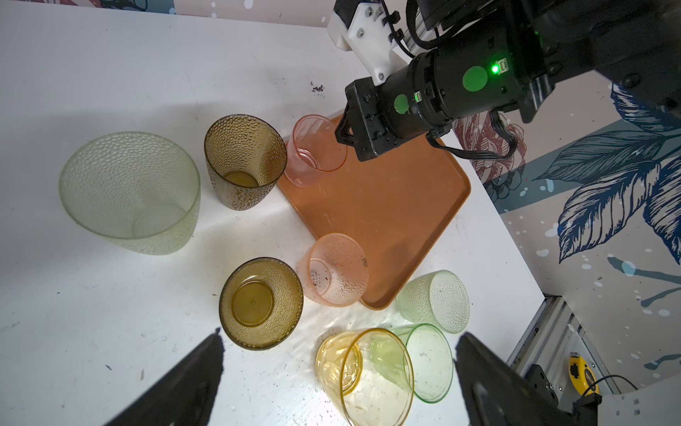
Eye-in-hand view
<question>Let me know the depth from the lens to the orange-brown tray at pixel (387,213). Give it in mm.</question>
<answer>approximately 412 mm</answer>
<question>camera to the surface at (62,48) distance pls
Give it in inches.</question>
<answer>approximately 11 in</answer>
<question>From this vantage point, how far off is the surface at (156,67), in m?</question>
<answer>approximately 0.32 m</answer>
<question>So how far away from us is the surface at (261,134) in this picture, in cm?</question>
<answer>approximately 27 cm</answer>
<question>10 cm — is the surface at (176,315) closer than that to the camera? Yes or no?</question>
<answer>no</answer>
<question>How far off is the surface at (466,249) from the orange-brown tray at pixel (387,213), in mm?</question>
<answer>approximately 194 mm</answer>
